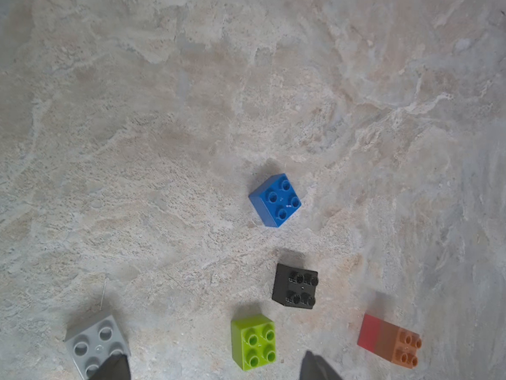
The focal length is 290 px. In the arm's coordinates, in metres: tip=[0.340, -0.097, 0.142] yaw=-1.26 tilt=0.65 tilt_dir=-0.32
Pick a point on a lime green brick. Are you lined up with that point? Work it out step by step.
Lime green brick: pixel (254, 330)
Where the gripper would land if lowered straight down: (146, 284)
Gap right in the picture ≈ 0.081 m
Gap up in the picture ≈ -0.038 m
Picture right, in the arm's axes = (cos(yaw), sin(yaw)) = (cos(-1.26), sin(-1.26)) = (0.306, -0.952)
Picture up, in the arm's axes = (-sin(yaw), cos(yaw)) = (0.952, 0.306)
Move = gap right × picture right + gap up × picture up = 0.081 × (0.306, -0.952) + (-0.038) × (0.952, 0.306) = (-0.011, -0.089) m
New position = tip + move = (0.340, -0.097) + (-0.011, -0.089) = (0.329, -0.186) m
Distance to move = √((-0.011)² + (-0.089)²) = 0.090 m
Lined up (within 0.02 m)? 0.090 ≥ 0.02, so no
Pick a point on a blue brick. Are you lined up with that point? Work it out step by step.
Blue brick: pixel (274, 198)
Where the gripper would land if lowered straight down: (146, 284)
Gap right in the picture ≈ 0.099 m
Gap up in the picture ≈ 0.060 m
Picture right, in the arm's axes = (cos(yaw), sin(yaw)) = (cos(-1.26), sin(-1.26)) = (0.306, -0.952)
Picture up, in the arm's axes = (-sin(yaw), cos(yaw)) = (0.952, 0.306)
Move = gap right × picture right + gap up × picture up = 0.099 × (0.306, -0.952) + 0.060 × (0.952, 0.306) = (0.087, -0.076) m
New position = tip + move = (0.340, -0.097) + (0.087, -0.076) = (0.427, -0.173) m
Distance to move = √(0.087² + (-0.076)²) = 0.116 m
Lined up (within 0.02 m)? 0.116 ≥ 0.02, so no
